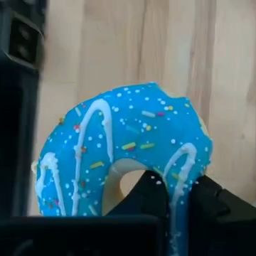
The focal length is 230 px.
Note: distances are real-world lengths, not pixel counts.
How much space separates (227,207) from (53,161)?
0.229 ft

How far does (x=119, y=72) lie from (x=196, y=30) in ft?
0.282

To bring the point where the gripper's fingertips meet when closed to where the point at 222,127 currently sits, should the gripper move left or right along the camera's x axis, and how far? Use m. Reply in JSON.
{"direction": "right", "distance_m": 0.068}

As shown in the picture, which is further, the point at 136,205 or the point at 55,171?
the point at 55,171

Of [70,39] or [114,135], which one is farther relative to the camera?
[70,39]

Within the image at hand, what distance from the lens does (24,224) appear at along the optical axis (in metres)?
0.037

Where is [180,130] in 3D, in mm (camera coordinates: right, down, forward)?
(20, 1, 84)

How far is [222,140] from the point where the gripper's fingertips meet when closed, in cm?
12.1

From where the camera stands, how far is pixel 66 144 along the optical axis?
0.097 m

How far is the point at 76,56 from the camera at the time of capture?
0.252 m

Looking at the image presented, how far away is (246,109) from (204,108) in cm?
3.8

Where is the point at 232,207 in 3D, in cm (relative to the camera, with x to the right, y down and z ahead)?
(2.9, 2.2, 6.1)

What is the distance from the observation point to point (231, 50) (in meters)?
0.209

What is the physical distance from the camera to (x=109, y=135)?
91 mm

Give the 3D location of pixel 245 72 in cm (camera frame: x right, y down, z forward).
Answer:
(10.9, -5.2, 20.4)

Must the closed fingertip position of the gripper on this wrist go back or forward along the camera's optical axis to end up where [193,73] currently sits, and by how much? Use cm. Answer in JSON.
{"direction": "forward", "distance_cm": 11.0}

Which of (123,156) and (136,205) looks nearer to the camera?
(136,205)

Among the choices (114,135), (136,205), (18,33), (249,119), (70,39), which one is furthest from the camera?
(70,39)

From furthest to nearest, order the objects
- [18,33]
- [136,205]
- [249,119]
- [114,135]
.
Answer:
1. [18,33]
2. [249,119]
3. [114,135]
4. [136,205]

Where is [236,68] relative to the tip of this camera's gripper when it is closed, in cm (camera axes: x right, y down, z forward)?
(8.2, -7.5, 9.9)

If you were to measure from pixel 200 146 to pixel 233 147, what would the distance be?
0.461 feet

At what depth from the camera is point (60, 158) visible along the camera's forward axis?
0.097m

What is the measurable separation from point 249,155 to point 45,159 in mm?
177

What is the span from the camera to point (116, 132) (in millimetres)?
90

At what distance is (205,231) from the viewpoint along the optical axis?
0.061 m

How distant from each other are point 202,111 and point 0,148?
1.498ft

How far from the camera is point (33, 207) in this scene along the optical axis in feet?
0.844
